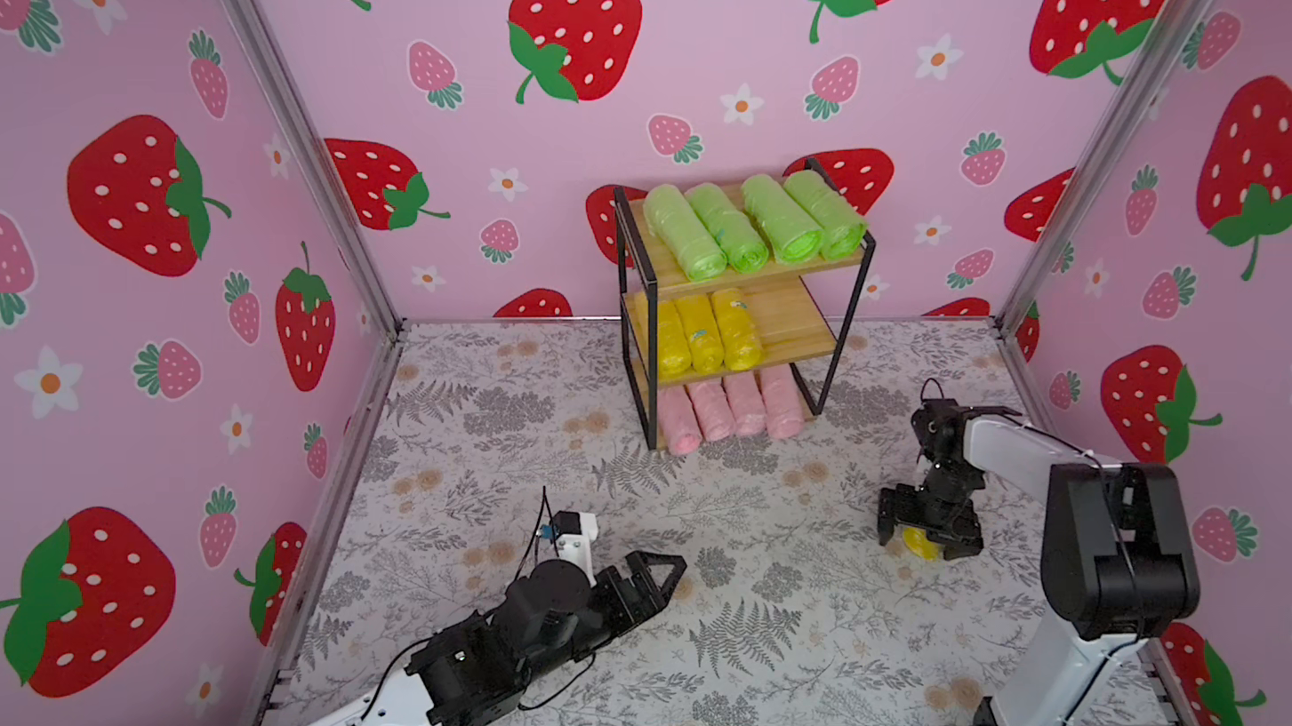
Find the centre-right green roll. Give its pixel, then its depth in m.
(841, 233), 0.803 m
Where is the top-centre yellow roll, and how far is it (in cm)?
(706, 345), 90.2 cm
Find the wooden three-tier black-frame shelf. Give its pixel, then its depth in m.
(805, 306), 1.029 m
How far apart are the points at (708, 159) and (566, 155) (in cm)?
22.1
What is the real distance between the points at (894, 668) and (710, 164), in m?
0.77
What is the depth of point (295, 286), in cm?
96.0
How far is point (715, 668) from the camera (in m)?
0.84
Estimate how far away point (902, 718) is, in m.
0.80
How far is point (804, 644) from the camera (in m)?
0.86
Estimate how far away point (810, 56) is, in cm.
90.0
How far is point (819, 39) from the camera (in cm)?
88.3
